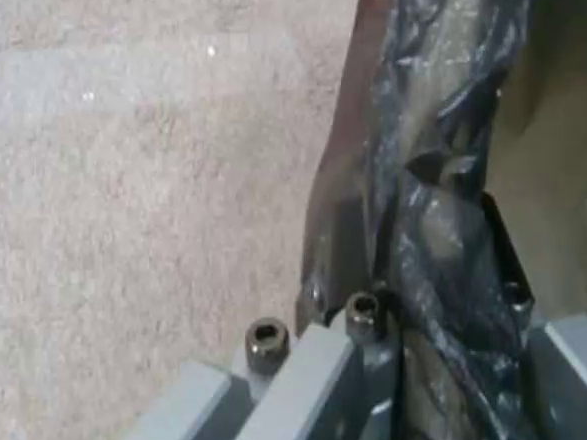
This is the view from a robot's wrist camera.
Query: What's the 3D distance point [288, 61] to point [275, 57]?
Result: 1.0 cm.
Query: Compute the depth of point [11, 156] in camera coordinates.
A) 34.8 cm B) 74.8 cm C) 23.7 cm D) 51.0 cm
Result: A) 34.8 cm
Query: Please report the distance between the lens and point [85, 53].
A) 77.7 cm B) 8.8 cm C) 18.2 cm D) 37.6 cm
Result: D) 37.6 cm
Query: Is point [121, 22] less than 20 cm out from the lens?
A) No B) Yes
Result: A) No
Query: what depth is point [19, 38] at
A) 37.6 cm B) 17.7 cm
Result: A) 37.6 cm
